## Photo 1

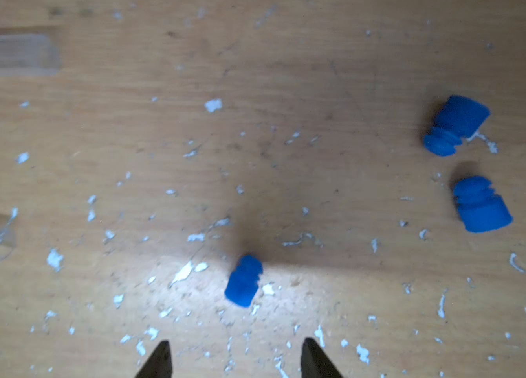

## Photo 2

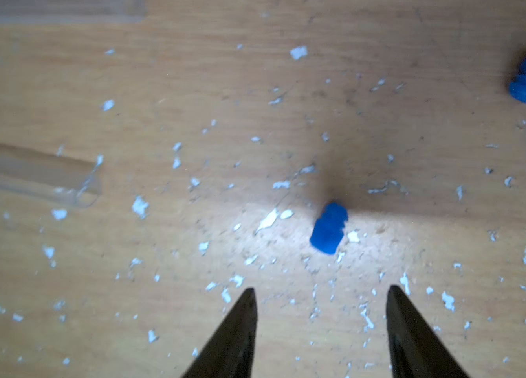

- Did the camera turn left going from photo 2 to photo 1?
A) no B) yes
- A)
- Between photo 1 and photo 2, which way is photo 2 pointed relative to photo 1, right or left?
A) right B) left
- B)
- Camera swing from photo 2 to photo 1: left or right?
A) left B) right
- B)
